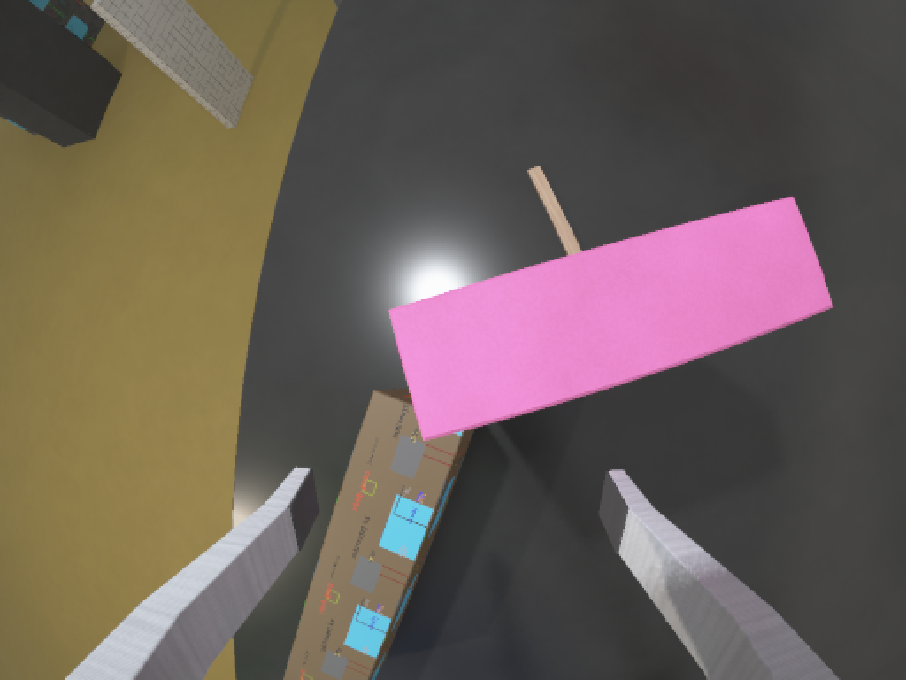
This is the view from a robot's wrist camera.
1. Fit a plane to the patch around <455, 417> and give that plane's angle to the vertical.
90°
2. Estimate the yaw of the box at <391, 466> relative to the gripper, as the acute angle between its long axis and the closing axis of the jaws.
71°
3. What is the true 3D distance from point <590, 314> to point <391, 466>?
16.4 centimetres
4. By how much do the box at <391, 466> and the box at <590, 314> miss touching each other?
0.8 centimetres
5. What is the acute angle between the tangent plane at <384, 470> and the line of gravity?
90°
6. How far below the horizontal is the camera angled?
80°
